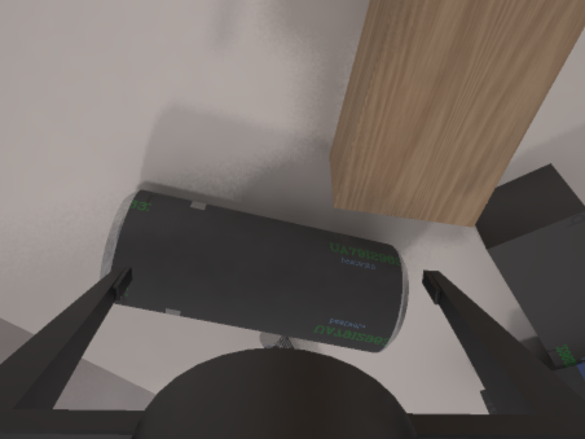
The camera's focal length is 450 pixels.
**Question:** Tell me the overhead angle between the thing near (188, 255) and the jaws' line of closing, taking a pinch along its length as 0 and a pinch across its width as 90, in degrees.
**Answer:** 14

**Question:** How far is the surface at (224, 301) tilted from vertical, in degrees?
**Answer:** 76

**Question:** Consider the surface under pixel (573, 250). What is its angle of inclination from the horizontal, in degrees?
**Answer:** 0

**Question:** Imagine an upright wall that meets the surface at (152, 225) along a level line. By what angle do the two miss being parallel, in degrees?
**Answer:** 20

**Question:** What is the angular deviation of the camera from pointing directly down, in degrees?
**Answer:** 41

